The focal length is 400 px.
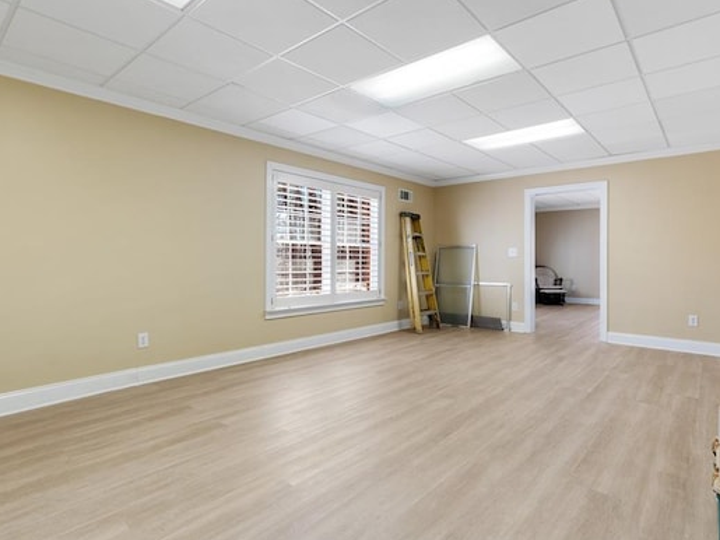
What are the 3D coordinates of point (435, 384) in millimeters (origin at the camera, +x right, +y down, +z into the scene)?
(688, 1022, 3586)

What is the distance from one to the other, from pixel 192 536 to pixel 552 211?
36.1ft

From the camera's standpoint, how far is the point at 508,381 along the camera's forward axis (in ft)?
12.0

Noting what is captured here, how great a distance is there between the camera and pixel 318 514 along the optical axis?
1.78 metres

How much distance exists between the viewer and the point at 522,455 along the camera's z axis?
7.41 ft

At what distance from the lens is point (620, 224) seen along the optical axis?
17.0ft

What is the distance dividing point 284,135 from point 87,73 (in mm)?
1870

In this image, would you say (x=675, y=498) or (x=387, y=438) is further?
(x=387, y=438)

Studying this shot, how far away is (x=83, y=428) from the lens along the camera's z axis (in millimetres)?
2734

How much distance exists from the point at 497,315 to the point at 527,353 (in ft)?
5.56

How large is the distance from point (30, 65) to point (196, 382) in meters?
2.75

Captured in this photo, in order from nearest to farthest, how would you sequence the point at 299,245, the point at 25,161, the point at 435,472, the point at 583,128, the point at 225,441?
the point at 435,472
the point at 225,441
the point at 25,161
the point at 583,128
the point at 299,245

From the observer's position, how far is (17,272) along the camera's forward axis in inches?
120

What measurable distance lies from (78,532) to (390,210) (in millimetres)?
5214

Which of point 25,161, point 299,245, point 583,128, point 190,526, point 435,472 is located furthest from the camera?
point 299,245

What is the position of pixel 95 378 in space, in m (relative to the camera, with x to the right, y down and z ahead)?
(-2.16, 0.88, 3.40)

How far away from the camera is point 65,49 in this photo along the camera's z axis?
2.74 m

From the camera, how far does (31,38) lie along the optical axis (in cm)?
261

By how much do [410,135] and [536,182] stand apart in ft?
8.53

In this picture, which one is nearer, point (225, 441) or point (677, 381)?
point (225, 441)

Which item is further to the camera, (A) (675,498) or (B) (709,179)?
(B) (709,179)

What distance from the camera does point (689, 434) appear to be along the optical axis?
8.09 feet

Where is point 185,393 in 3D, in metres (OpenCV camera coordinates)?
(-1.43, 1.02, 3.39)
